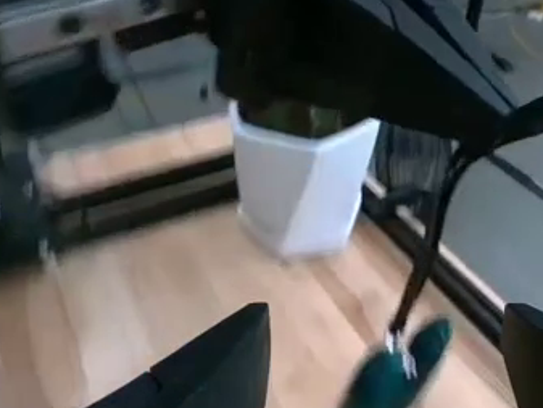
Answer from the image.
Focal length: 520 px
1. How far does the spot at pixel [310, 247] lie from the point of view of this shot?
That's 51.3 cm.
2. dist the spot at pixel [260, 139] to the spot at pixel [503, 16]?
I get 370.0 cm.
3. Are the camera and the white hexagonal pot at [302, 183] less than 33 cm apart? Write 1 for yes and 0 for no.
0
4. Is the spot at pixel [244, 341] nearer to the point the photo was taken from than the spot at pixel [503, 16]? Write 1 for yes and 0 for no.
1
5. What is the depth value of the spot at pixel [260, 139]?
44.2 cm.
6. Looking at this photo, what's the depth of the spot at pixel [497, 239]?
Roughly 176.8 cm from the viewpoint.
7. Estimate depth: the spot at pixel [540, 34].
Depth: 325.0 cm.
